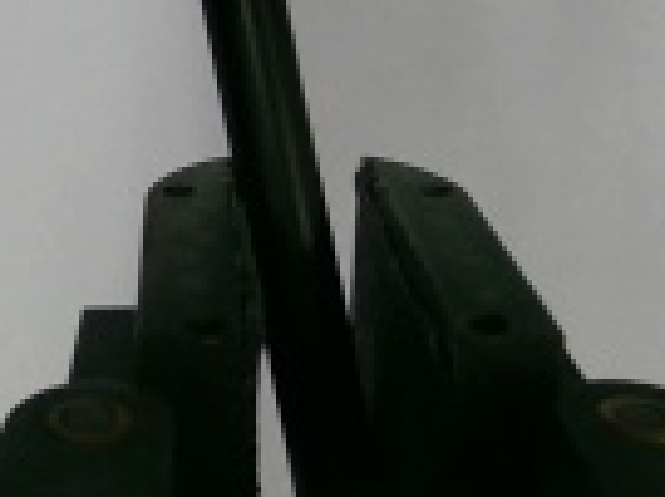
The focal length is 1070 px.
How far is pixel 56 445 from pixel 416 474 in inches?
1.09

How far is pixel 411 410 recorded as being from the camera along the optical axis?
0.264ft

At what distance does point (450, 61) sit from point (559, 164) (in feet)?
0.129

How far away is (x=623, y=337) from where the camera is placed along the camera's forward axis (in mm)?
272

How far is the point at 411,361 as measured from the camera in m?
0.081

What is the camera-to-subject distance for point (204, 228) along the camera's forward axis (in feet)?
0.289

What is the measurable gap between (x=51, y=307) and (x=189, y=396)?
0.389ft

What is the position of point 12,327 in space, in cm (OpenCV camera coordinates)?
(-5.6, 1.4, 18.1)

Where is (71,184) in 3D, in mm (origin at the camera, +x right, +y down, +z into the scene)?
(-47, -11, 186)

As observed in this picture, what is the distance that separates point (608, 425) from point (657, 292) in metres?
0.217

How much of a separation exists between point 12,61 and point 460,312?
0.125 m

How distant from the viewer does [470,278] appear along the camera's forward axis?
82mm

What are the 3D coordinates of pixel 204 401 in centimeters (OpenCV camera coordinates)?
(-0.9, 1.0, 7.3)

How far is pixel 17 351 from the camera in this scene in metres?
0.182

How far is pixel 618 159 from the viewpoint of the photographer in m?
0.268

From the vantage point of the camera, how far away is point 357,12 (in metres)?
0.222

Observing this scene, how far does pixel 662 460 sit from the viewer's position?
6.8 cm
